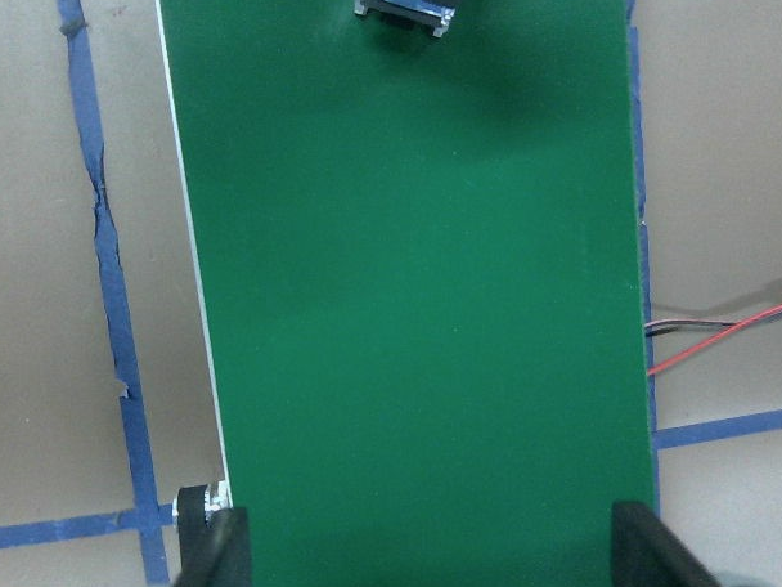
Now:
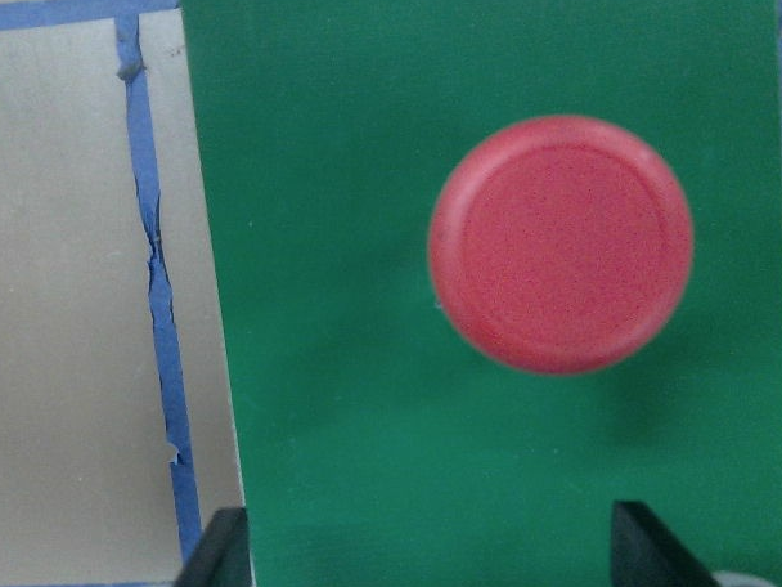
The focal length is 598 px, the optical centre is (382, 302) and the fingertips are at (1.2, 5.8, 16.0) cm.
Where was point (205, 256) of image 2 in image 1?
[152, 203]
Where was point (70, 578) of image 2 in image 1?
[18, 518]
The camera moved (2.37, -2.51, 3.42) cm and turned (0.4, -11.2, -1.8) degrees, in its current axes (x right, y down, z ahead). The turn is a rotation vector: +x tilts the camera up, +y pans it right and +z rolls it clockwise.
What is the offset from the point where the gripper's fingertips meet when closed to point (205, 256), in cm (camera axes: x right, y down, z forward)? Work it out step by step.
Match in image 1: (152, 203)
Lens distortion: small
Corrected for the turn = (152, 203) rotated by (-0.4, 11.2, 1.8) degrees = (281, 207)
Shift in x = 281 - 205 = 76 px
Pixels from centre = 281 - 382 = -101 px
Depth = (focal length · move right - pixels from centre · move ahead) / shift = (598 · 2.37 - (-101) · 3.42) / 76 = (1417.26 - (-345.42)) / 76 = 1762.68 / 76 = 23.2 cm
Right of the camera = (x - centre x) · depth / focal length = (205 - 382) · 23.2 / 598 = -6.9 cm
Down from the camera = (y - centre y) · depth / focal length = (256 - 302) · 23.2 / 598 = -1.8 cm
From the fingertips = (right, down, depth) - fingertips = (-6.9, -1.8, 23.2) - (1.2, 5.8, 16.0) = (-8.1, -7.6, 7.2) cm
Between the fingers? no
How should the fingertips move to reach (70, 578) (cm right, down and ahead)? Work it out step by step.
Match in image 1: (18, 518)
Lens distortion: small
Corrected for the turn = (18, 518) rotated by (-0.4, 11.2, 1.8) degrees = (156, 494)
Shift in x = 156 - 70 = 86 px
Pixels from centre = 156 - 382 = -226 px
Depth = (focal length · move right - pixels from centre · move ahead) / shift = (598 · 2.37 - (-226) · 3.42) / 86 = (1417.26 - (-772.92)) / 86 = 2190.18 / 86 = 25.5 cm
Right of the camera = (x - centre x) · depth / focal length = (70 - 382) · 25.5 / 598 = -13.3 cm
Down from the camera = (y - centre y) · depth / focal length = (578 - 302) · 25.5 / 598 = 11.8 cm
From the fingertips = (right, down, depth) - fingertips = (-13.3, 11.8, 25.5) - (1.2, 5.8, 16.0) = (-14.5, 6.0, 9.5) cm
Between the fingers? no
